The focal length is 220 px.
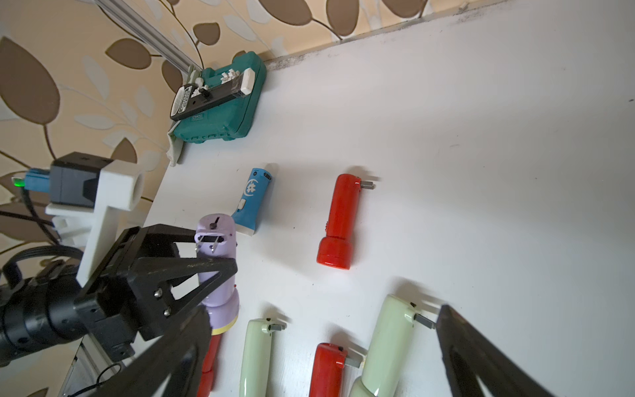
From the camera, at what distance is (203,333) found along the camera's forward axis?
9.2 centimetres

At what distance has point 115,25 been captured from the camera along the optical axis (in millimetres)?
559

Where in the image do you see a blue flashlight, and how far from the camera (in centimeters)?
[252, 199], 39.6 centimeters

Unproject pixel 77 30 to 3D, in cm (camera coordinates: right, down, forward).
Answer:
(-55.9, -34.6, 50.5)

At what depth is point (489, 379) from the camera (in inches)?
2.58

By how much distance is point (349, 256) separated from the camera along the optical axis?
0.949 ft

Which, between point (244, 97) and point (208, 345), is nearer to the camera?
point (208, 345)

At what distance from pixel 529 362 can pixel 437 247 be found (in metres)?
0.115

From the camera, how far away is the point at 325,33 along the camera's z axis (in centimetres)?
47.5

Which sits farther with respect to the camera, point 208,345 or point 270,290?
point 270,290

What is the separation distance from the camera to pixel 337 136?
38.1 cm

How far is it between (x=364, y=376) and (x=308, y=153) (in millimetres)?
307

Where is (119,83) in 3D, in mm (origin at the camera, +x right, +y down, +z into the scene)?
(-529, -269, 576)

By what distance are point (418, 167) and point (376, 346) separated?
206 millimetres

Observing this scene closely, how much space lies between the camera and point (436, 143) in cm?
29.8

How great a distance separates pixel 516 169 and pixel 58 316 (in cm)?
45.6

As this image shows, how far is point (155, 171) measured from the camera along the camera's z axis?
66.0 cm

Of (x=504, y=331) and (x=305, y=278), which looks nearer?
(x=504, y=331)
